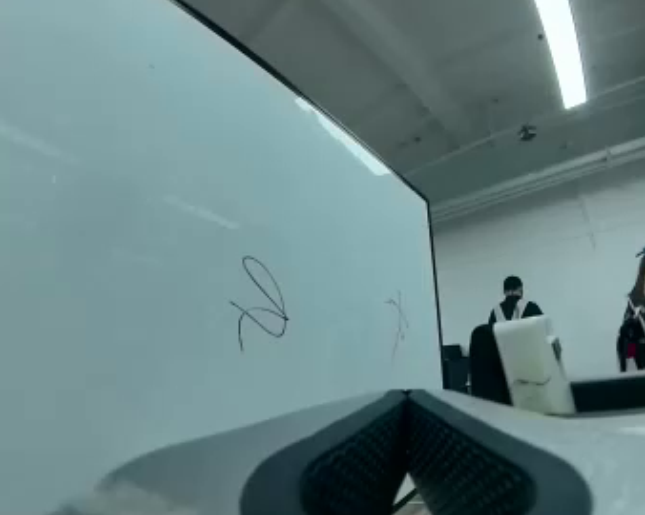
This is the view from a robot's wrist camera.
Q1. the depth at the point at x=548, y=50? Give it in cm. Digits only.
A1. 175

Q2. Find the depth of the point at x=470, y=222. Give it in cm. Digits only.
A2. 363

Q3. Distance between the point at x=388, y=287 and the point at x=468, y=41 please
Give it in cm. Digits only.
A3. 256

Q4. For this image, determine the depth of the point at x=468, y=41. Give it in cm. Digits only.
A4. 195

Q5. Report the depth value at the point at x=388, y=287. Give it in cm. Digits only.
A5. 79

